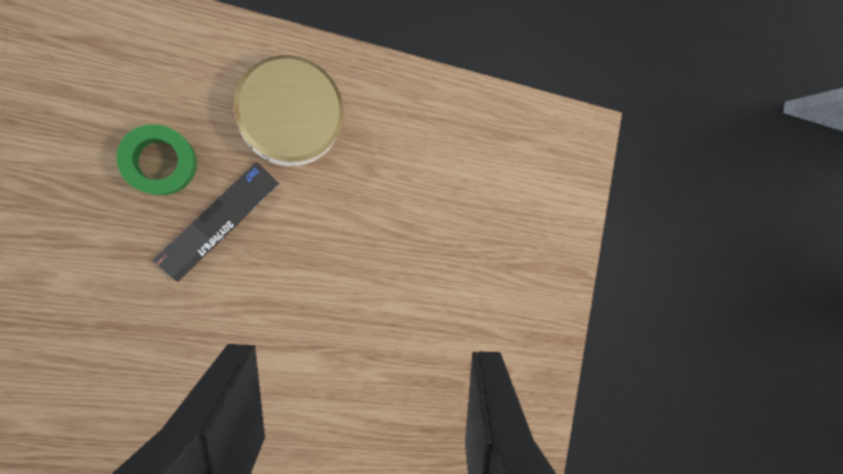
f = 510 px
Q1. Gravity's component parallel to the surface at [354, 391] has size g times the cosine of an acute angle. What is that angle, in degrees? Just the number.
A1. 90

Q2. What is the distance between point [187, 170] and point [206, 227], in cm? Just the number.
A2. 4.7

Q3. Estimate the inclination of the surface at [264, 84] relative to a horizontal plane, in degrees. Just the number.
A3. 0

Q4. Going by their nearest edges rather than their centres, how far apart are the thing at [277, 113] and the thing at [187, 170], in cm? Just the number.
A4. 4.0

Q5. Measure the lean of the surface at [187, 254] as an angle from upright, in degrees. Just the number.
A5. 90

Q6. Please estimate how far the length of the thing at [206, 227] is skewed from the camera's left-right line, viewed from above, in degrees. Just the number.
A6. 45

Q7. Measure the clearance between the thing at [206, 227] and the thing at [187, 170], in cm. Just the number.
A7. 2.4

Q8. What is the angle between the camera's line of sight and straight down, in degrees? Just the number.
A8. 16

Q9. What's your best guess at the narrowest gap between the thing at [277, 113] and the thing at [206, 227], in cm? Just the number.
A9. 0.5

